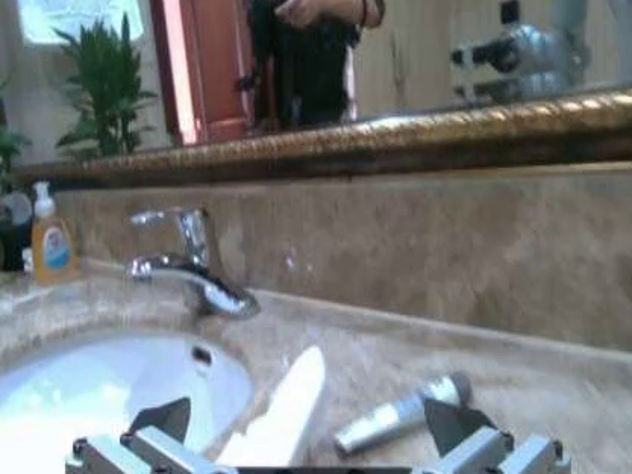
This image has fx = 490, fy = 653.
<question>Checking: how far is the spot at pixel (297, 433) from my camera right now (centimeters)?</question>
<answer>34.0 cm</answer>
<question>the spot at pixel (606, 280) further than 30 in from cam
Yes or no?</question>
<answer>No</answer>
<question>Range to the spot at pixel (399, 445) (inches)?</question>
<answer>15.8 in</answer>
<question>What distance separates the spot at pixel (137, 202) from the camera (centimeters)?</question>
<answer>99.2 cm</answer>
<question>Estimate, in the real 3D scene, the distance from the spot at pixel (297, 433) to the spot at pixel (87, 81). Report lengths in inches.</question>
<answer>49.5 in</answer>
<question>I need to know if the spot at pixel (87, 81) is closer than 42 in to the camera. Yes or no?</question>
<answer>No</answer>
